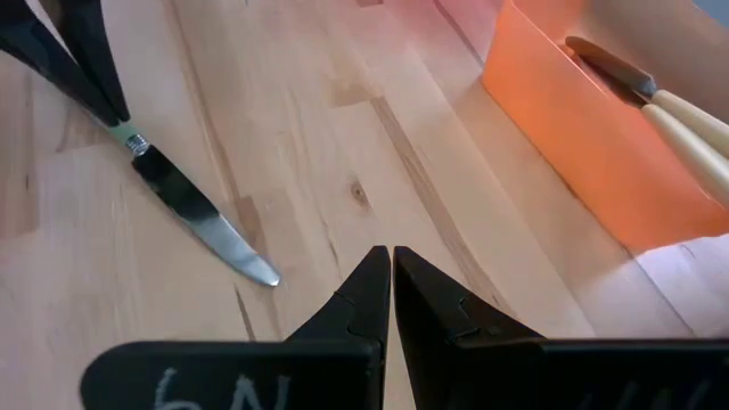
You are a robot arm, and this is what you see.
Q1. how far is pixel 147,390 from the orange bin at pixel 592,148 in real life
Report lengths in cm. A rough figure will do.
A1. 25 cm.

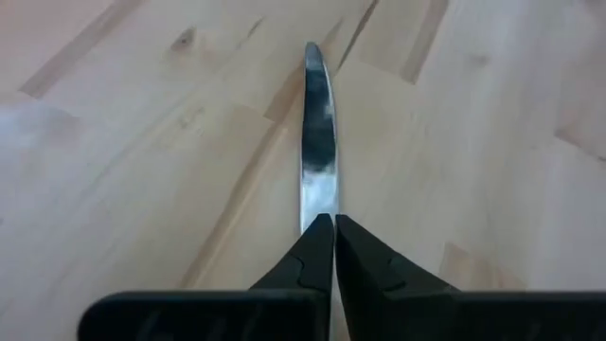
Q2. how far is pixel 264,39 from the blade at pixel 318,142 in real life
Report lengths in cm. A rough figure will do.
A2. 7 cm.

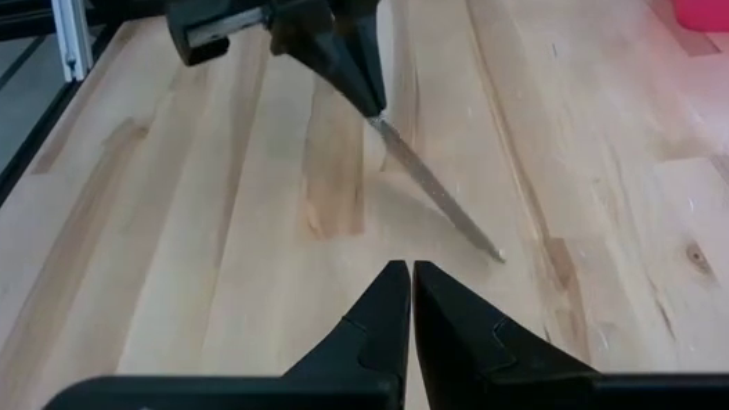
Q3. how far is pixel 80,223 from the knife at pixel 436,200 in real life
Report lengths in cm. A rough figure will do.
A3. 24 cm.

